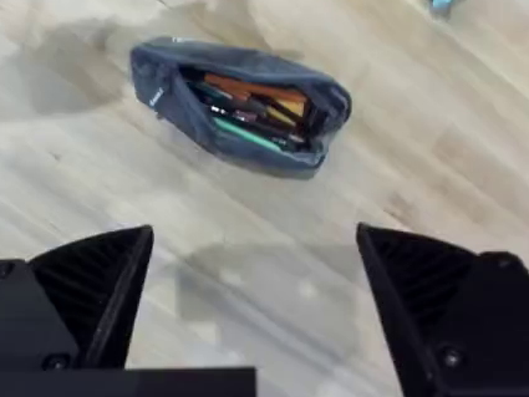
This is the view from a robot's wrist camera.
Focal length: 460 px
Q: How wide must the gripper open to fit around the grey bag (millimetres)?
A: 112
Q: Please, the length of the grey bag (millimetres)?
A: 229
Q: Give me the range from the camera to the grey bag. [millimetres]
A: 430
